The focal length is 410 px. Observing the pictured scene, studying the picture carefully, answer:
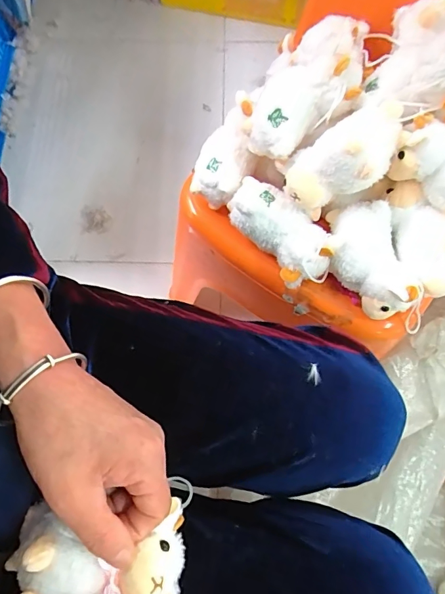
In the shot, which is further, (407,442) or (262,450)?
(407,442)

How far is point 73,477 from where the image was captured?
22.7 centimetres

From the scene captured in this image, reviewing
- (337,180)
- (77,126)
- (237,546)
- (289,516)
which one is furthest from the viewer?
(77,126)

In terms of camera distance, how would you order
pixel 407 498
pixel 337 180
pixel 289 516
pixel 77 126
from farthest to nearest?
pixel 77 126 → pixel 407 498 → pixel 337 180 → pixel 289 516

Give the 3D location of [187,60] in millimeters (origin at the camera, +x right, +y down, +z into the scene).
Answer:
(-90, -598, 1061)

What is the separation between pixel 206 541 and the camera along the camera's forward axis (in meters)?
0.297

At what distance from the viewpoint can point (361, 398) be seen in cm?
31.0

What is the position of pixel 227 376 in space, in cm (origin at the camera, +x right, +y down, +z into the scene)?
(0.3, 6.2, 32.1)

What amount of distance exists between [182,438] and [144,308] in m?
0.113

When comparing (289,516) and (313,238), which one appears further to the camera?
(313,238)

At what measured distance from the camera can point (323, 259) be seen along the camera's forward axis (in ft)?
1.440

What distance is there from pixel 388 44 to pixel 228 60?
0.681 metres

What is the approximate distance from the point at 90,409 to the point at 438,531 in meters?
0.690

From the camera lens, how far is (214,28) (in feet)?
3.407

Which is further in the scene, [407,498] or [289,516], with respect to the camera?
[407,498]

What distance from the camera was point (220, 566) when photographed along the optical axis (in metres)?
0.277

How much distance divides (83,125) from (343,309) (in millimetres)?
832

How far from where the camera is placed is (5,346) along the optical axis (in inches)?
9.83

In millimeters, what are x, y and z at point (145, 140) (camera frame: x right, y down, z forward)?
(-188, -377, 1009)

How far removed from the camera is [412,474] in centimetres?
56.5

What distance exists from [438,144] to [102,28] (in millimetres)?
983

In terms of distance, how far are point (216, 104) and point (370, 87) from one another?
592 mm

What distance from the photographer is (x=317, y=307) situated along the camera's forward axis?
470mm
